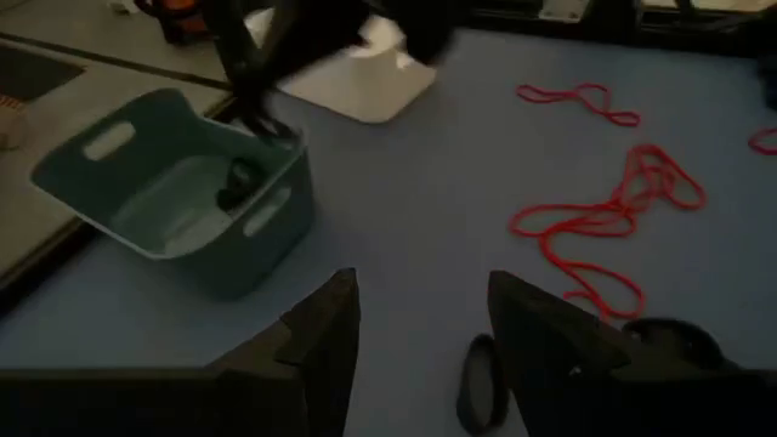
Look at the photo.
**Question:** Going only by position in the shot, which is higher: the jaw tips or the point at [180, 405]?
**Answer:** the jaw tips

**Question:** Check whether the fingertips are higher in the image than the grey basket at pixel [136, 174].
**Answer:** no

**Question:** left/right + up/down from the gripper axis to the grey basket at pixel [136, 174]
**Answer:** left 254 mm; down 29 mm

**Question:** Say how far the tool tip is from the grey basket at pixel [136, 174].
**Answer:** 370 mm

